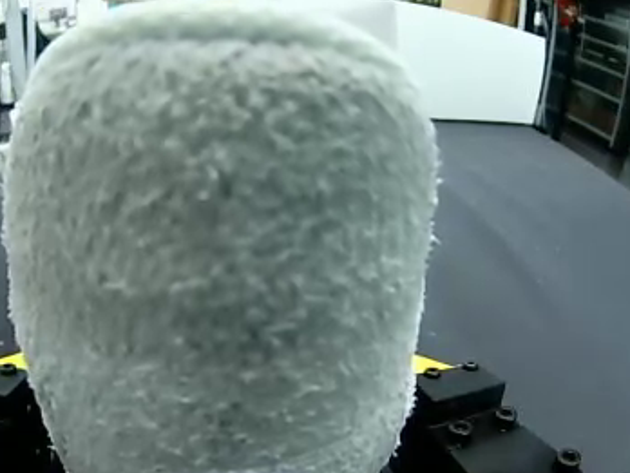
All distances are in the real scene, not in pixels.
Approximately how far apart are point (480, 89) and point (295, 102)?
519mm

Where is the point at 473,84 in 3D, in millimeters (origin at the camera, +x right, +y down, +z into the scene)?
(224, -195, 460)

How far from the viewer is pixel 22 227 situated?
0.138ft

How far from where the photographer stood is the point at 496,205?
276 millimetres

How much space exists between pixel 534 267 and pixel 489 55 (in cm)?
36.2

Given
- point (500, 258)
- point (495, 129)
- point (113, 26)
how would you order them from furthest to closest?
point (495, 129) > point (500, 258) > point (113, 26)

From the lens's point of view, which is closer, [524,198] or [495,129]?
[524,198]

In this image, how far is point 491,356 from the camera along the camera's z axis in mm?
151

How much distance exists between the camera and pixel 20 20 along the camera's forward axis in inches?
52.22

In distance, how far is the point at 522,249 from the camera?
22.8 centimetres

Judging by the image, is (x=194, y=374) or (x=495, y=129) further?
(x=495, y=129)

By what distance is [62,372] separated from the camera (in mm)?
46

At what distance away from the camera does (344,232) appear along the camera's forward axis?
50 millimetres

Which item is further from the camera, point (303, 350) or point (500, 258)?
point (500, 258)

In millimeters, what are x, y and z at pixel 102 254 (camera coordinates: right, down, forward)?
(-26, 3, 42)

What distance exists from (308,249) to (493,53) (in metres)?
0.531

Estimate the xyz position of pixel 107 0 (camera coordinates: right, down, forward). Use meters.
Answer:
(-2.004, -2.442, 2.964)

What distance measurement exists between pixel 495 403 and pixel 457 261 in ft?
0.453

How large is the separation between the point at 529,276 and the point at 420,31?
31.9 centimetres

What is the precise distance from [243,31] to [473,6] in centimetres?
363.8

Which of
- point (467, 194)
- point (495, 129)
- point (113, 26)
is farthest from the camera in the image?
point (495, 129)

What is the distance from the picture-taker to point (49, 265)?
0.139 feet

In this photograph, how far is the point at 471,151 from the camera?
1.241 ft
